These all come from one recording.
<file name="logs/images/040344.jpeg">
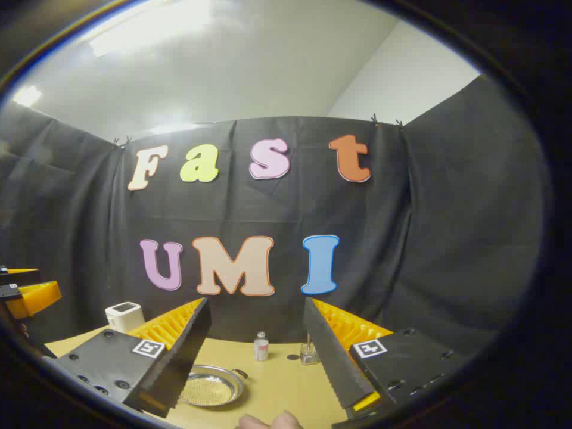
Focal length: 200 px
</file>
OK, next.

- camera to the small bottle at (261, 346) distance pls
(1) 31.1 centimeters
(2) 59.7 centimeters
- (2)
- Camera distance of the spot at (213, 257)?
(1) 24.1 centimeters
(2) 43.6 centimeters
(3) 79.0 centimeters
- (3)
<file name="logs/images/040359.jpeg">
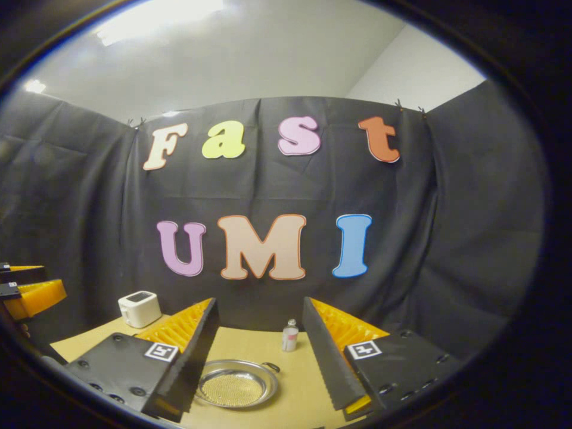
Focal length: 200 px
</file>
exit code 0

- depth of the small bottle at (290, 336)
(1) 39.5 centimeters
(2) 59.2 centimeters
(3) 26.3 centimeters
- (2)
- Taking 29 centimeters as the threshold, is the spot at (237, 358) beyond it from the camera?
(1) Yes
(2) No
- (1)
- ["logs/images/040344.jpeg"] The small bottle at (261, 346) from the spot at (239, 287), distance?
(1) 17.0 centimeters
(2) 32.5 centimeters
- (2)
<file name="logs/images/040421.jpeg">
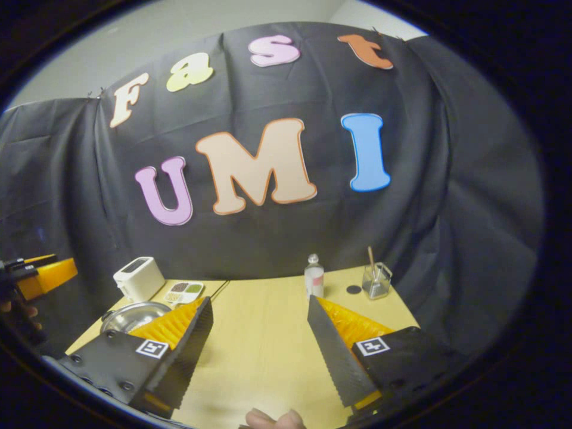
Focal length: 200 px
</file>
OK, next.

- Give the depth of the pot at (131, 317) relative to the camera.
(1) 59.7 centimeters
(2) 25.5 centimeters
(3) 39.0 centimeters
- (3)
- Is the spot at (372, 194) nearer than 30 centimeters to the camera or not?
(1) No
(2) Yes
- (1)
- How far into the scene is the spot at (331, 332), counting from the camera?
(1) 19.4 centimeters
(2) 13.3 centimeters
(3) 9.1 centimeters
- (3)
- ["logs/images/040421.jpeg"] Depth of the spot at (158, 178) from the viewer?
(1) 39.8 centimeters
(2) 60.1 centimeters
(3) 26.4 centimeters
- (2)
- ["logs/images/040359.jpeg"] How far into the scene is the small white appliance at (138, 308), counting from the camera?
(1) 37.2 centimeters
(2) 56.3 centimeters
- (2)
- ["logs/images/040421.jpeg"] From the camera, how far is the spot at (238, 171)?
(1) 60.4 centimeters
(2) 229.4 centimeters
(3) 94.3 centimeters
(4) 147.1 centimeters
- (1)
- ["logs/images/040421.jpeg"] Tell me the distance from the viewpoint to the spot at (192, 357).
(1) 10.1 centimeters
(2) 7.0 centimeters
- (2)
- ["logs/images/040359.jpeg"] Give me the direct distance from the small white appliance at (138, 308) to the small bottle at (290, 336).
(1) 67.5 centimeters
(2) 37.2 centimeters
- (1)
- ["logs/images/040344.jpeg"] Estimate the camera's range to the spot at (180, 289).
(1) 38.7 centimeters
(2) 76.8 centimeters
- (2)
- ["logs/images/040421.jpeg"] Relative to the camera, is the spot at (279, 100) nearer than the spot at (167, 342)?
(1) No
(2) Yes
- (1)
